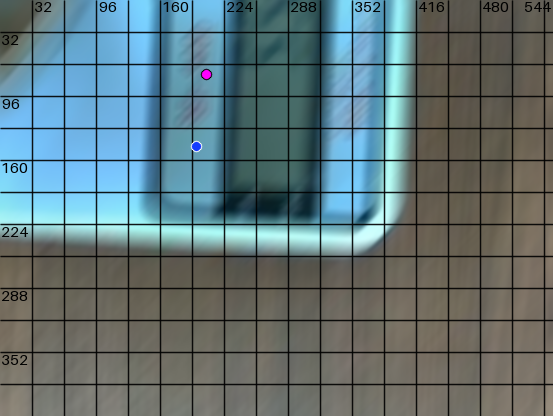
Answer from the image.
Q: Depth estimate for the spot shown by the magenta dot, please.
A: 0.200 m
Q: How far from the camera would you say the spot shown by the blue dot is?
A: 0.200 m
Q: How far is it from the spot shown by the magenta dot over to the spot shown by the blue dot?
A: 0.017 m
